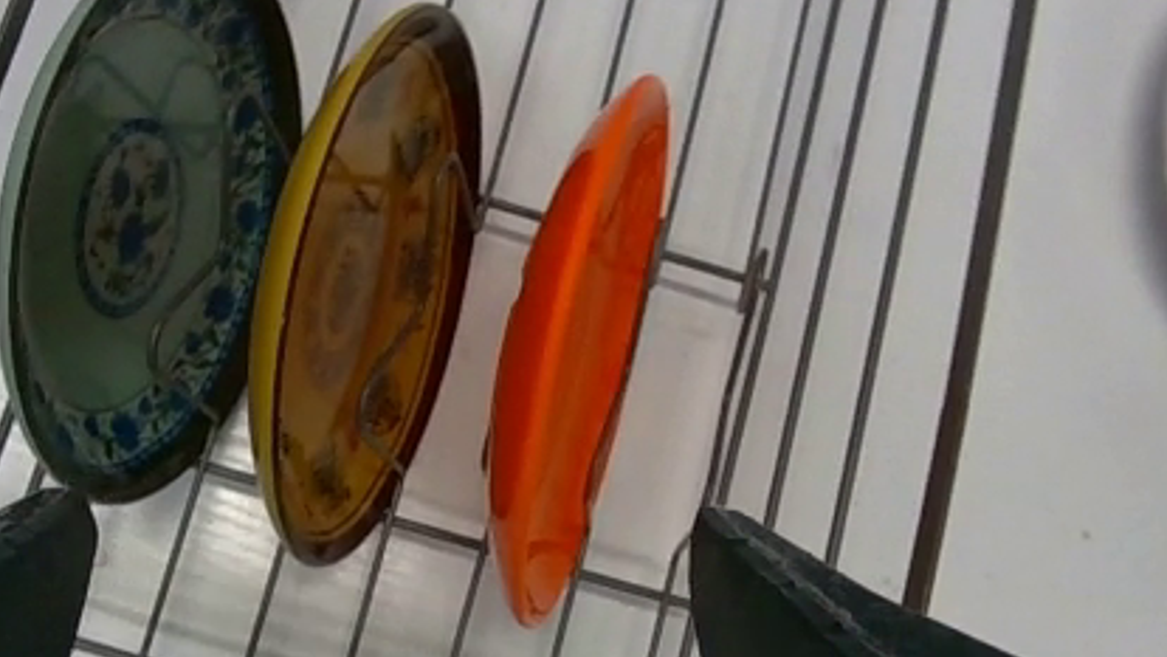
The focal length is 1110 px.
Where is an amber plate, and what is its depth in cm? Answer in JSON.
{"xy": [365, 280], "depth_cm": 31.1}
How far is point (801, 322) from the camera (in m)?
0.391
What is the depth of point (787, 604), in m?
0.108
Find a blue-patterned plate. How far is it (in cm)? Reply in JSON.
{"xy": [147, 224], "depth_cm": 30.1}
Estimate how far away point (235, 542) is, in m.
0.356
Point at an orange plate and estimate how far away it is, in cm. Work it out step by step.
Location: (576, 351)
Endpoints: (507, 592), (635, 80)
Size in the image = √((635 - 507)² + (592 - 80)²) = 528 px
Actual size ≈ 12.7 cm
Depth = focal length × actual size / size in the image = 1110 × 12.7 / 528 = 26.7 cm
